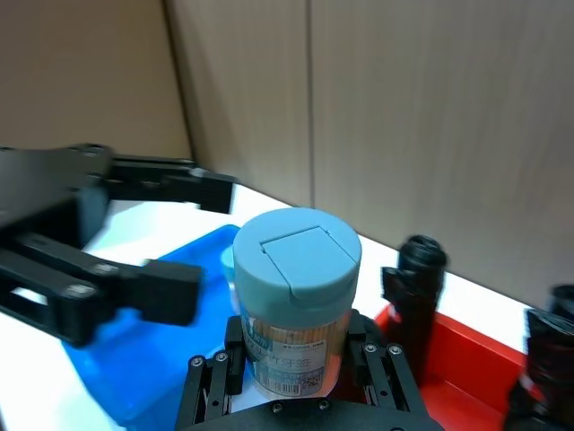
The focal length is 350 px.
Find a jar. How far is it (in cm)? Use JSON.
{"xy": [296, 255], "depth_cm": 11.9}
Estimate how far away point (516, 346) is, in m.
0.40
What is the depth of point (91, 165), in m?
0.15
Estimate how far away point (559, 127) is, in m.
0.35
